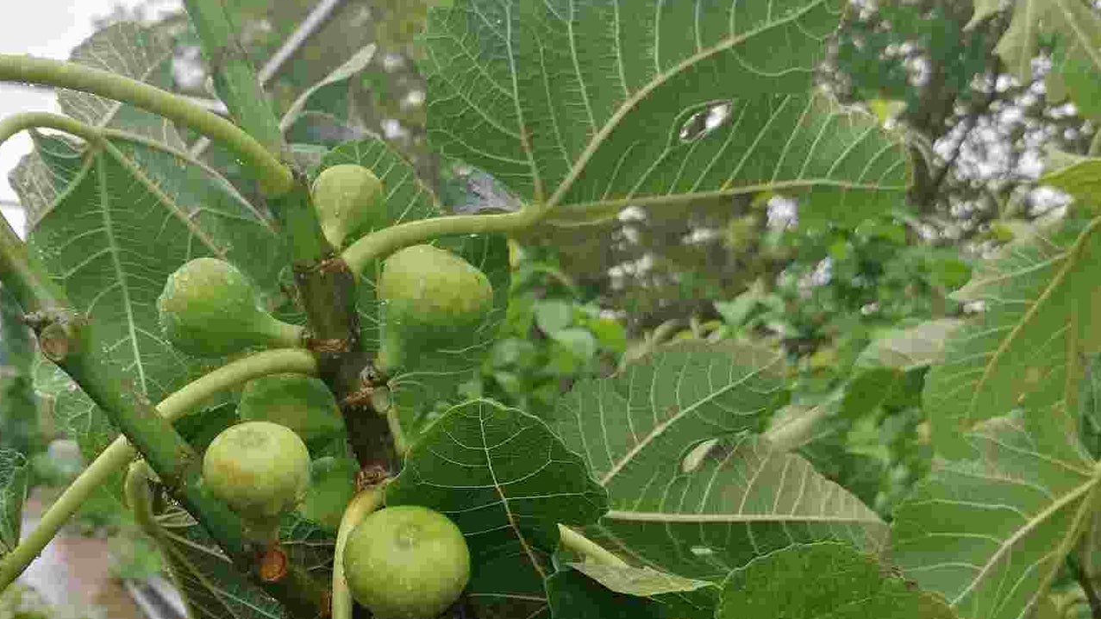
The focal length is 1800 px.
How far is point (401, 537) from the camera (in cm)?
48.8
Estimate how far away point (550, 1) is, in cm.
55.2
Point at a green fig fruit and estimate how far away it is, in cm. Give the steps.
Position in the image: (216, 311)
Edges: (163, 290), (289, 337)
Apparent size = √((289 − 163)² + (337 − 290)²) = 134 px
Real size ≈ 4.0 cm
Depth = focal length × real size / apparent size = 1800 × 4.0 / 134 = 53.7 cm
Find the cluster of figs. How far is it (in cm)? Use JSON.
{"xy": [308, 412], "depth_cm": 54.9}
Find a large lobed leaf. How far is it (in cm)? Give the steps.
Position in the image: (658, 80)
Edges: (428, 77), (900, 140)
Apparent size = √((900 − 428)² + (140 − 77)²) = 476 px
Real size ≈ 14.9 cm
Depth = focal length × real size / apparent size = 1800 × 14.9 / 476 = 56.3 cm
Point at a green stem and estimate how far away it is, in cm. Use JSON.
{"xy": [65, 328], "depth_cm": 49.2}
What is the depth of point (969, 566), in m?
0.808
